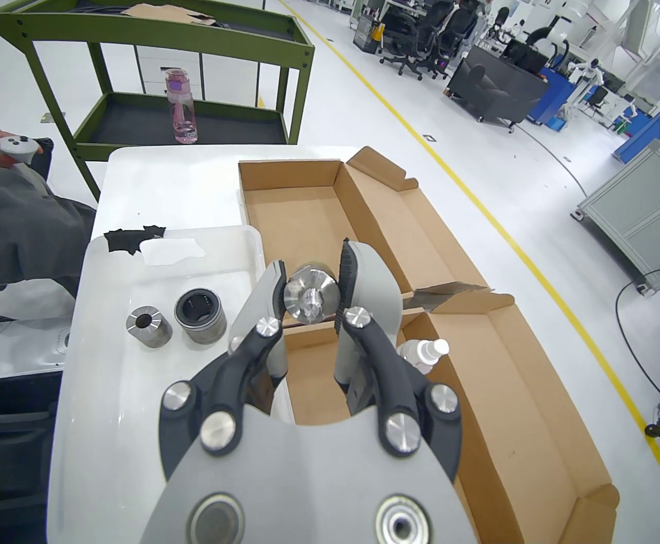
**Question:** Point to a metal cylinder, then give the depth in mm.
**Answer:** (310, 302), 105 mm

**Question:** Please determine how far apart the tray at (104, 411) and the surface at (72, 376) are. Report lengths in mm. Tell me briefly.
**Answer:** The distance separating the tray at (104, 411) and the surface at (72, 376) is roughly 92 mm.

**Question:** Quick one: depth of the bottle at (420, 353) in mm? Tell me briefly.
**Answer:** From the viewpoint of this photo, the bottle at (420, 353) is 260 mm away.

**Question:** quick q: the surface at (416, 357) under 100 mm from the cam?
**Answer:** no

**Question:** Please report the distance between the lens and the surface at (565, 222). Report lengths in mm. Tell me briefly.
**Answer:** The camera is separated from the surface at (565, 222) by 2116 mm.

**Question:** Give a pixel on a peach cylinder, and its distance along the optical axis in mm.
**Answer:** I can't spot any peach cylinder.

